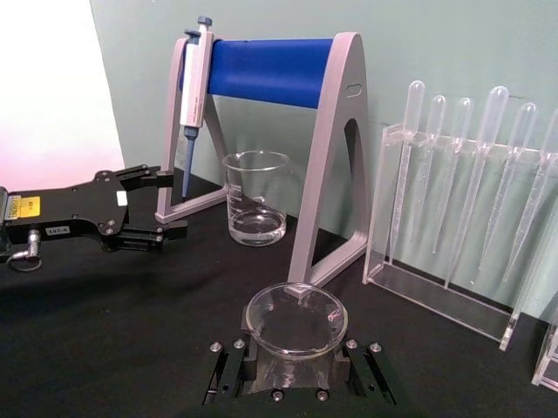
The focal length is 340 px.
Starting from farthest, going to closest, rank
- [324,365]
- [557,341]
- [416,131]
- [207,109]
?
[207,109] > [416,131] > [557,341] > [324,365]

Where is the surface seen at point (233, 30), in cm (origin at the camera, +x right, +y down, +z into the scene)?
(-6.9, -28.3, 53.8)

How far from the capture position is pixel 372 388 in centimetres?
12.1

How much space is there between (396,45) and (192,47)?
243 millimetres

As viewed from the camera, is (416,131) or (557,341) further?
(416,131)

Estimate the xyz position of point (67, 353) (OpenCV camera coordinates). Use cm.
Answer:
(-19.5, 13.5, 31.7)

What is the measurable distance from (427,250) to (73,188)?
1.302 ft

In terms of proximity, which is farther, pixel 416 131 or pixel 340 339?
pixel 416 131

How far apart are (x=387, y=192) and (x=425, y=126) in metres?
0.079

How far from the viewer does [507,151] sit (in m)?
0.284

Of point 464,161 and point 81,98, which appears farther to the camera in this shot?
point 81,98

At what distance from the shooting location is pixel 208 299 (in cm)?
38.5

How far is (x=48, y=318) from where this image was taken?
0.357m

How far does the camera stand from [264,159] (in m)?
0.509

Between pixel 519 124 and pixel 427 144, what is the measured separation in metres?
0.073

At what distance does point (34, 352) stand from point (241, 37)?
0.485 metres

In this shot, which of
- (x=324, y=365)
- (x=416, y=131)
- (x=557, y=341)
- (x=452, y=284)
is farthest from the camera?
(x=452, y=284)

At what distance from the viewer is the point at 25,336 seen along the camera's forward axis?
0.336 m

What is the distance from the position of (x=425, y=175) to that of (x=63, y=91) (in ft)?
2.946

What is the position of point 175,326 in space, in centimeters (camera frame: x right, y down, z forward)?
(-10.3, 11.9, 34.8)

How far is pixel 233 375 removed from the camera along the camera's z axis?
12.2 centimetres

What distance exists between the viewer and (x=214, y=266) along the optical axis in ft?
1.450

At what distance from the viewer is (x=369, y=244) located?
38.9 cm
